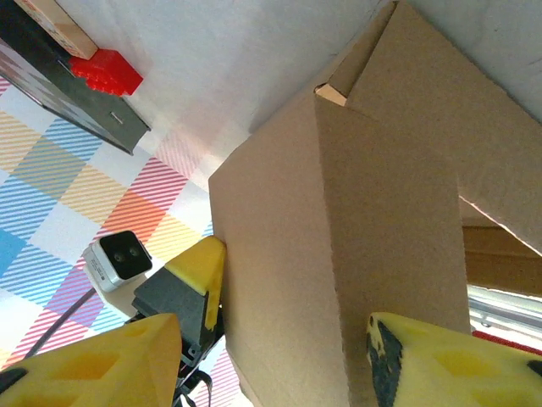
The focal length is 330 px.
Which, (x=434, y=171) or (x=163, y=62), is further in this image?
(x=163, y=62)

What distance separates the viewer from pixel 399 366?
0.240 ft

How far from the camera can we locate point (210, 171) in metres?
0.473

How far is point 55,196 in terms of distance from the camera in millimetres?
609

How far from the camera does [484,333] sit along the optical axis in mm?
403

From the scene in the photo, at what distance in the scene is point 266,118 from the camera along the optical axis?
229mm

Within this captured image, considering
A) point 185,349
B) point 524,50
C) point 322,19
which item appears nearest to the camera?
point 524,50

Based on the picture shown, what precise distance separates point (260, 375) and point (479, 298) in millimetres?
269

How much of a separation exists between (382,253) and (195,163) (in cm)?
40.7

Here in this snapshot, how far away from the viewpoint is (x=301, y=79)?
169mm

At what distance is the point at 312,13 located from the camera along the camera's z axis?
0.420ft

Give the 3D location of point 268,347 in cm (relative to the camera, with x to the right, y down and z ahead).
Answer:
(0.1, 6.9, 16.0)

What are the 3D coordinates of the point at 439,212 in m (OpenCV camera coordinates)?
(0.061, 0.003, 0.116)

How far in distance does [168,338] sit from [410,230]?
82mm

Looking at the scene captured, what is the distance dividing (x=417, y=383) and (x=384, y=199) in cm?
5.6

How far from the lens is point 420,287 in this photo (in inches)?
4.31

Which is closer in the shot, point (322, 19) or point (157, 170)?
point (322, 19)
